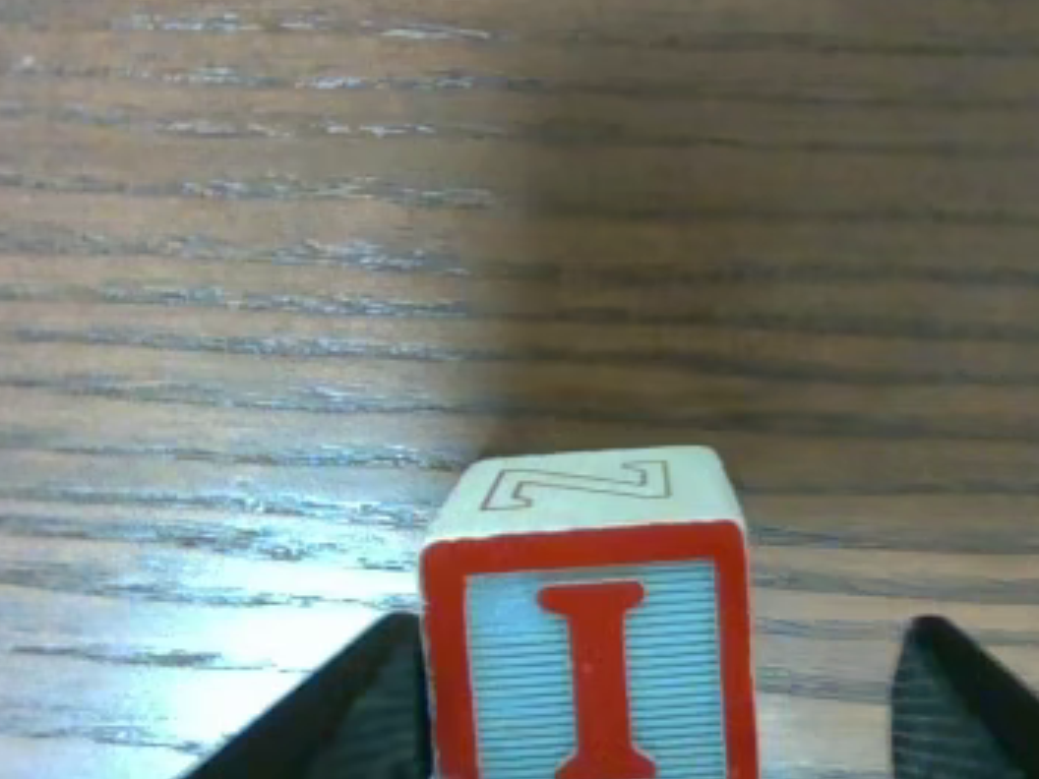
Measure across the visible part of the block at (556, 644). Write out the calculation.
Physical size ≈ 2.8 cm
Opposite edges: (428, 653), (749, 632)
Size in the image = √((749 − 428)² + (653 − 632)²) = 322 px
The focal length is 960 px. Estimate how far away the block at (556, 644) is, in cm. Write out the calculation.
Depth = focal length × physical size / size in the image = 960 × 2.8 / 322 = 8.3 cm
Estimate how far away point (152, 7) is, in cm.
10.9
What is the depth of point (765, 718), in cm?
11.9
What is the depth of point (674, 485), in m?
0.097
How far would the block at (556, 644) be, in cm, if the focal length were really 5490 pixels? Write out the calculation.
Depth = focal length × physical size / size in the image = 5490 × 2.8 / 322 = 47.7 cm
